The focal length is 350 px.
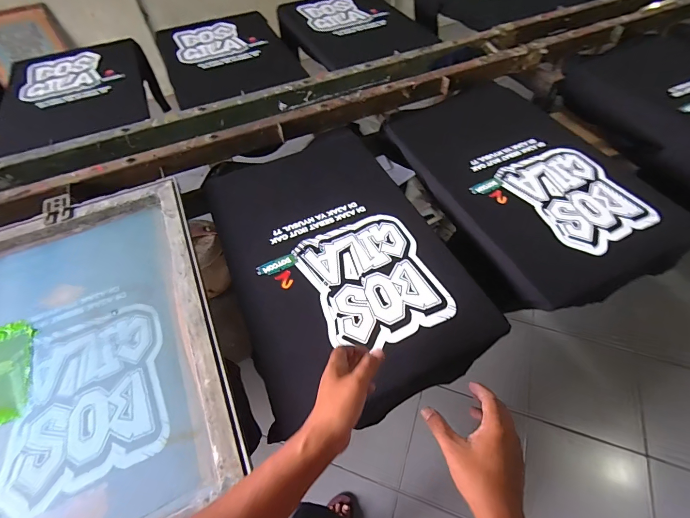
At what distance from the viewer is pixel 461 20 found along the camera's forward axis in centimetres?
145.0

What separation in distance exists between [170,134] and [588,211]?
98.9 centimetres

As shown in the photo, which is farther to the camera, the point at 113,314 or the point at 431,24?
the point at 431,24

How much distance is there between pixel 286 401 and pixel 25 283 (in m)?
0.562

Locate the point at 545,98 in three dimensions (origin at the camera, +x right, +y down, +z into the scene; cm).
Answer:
(64.3, -51.4, 112.8)

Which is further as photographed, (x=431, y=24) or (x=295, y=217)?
(x=431, y=24)

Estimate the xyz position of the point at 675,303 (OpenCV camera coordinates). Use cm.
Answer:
(143.8, 19.3, 152.8)

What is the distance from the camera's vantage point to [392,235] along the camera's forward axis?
0.705 metres

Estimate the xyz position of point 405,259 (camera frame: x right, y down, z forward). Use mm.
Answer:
(115, 1, 671)

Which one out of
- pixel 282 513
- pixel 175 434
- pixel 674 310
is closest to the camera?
pixel 282 513

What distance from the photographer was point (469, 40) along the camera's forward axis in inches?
42.28

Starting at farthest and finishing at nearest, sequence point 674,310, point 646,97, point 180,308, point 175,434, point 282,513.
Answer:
point 674,310, point 646,97, point 180,308, point 175,434, point 282,513

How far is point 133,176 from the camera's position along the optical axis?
31.93 inches

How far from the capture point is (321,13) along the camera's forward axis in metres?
1.325

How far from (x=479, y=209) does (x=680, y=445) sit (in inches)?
61.84

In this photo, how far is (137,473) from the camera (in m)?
0.475

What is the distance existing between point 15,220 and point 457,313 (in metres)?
0.929

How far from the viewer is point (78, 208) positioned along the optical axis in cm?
74.3

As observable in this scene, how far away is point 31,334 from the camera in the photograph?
596 mm

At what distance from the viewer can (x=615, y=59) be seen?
3.268ft

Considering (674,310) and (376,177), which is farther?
(674,310)

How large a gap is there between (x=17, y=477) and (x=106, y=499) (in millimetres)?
129

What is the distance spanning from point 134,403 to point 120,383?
4.5cm
